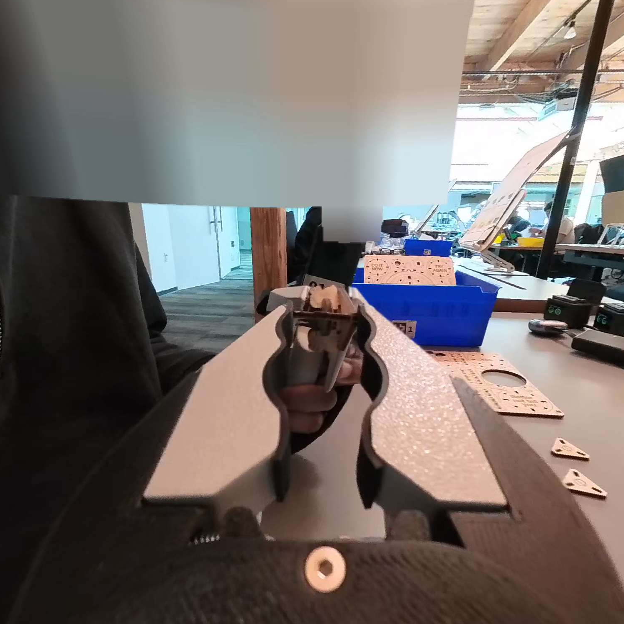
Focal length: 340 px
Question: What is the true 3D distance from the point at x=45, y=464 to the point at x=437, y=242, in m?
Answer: The distance is about 2.128 meters.

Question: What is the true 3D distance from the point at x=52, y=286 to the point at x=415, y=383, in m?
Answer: The distance is about 0.252 meters.

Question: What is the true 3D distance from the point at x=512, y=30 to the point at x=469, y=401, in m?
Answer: The distance is about 6.239 meters.

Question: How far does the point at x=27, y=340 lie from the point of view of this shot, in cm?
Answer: It's 21.7 centimeters away.

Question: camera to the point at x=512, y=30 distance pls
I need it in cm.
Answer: Around 448.9 centimeters.

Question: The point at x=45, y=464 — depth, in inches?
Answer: Around 7.8 inches.

